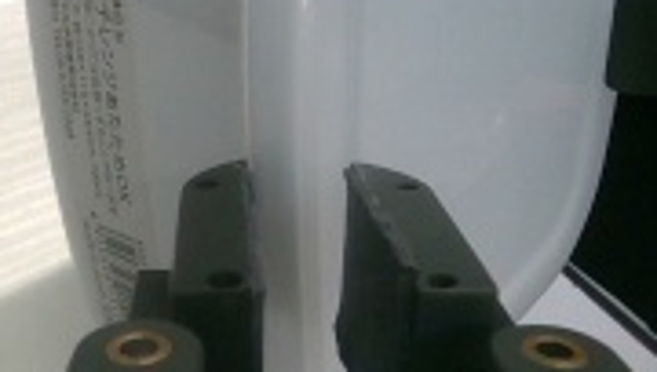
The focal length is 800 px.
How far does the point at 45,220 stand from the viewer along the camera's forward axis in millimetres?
433

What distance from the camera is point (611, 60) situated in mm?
199

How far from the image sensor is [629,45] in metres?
0.193

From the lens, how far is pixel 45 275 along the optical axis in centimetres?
40.3

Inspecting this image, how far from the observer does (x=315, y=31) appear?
118 mm

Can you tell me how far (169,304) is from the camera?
0.082 meters

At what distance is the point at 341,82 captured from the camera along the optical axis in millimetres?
123

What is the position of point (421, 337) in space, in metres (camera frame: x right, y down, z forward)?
(0.009, 0.015, 0.081)

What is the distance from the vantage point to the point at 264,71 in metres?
0.119

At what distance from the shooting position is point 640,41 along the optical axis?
0.191 m
